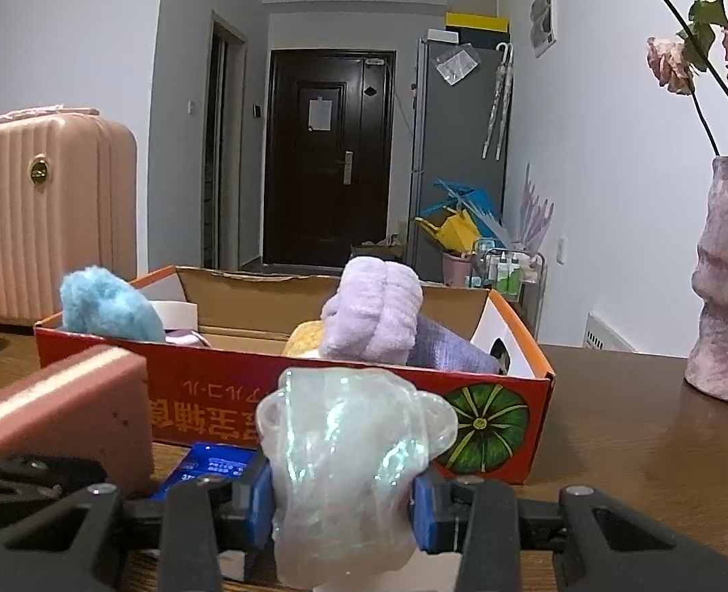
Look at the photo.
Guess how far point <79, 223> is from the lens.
approx. 45 cm
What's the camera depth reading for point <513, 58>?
approx. 263 cm
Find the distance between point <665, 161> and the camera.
approx. 98 cm
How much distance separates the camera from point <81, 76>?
approx. 242 cm
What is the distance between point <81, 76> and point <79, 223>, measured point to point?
approx. 269 cm
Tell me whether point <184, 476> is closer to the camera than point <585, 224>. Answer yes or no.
yes
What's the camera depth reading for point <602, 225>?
approx. 137 cm
